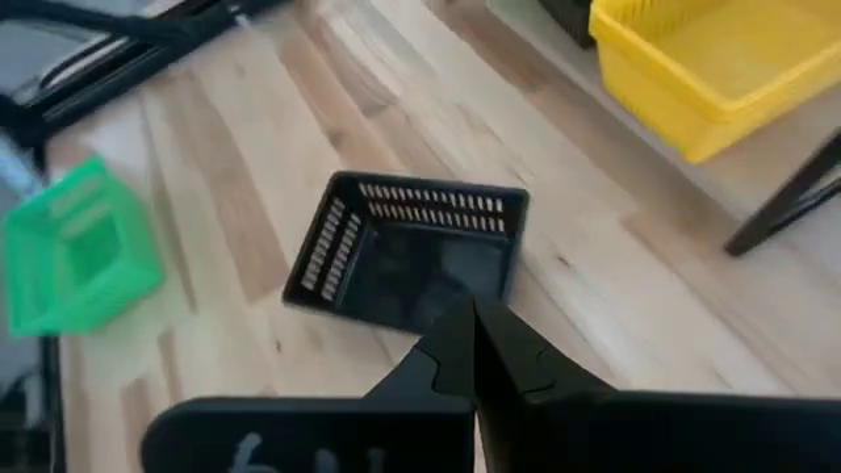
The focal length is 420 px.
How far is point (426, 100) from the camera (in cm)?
42.3
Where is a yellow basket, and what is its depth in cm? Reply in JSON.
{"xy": [714, 63], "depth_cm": 29.8}
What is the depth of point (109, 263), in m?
0.445
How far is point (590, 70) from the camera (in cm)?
32.9
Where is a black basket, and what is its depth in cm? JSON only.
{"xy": [410, 247], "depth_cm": 35.4}
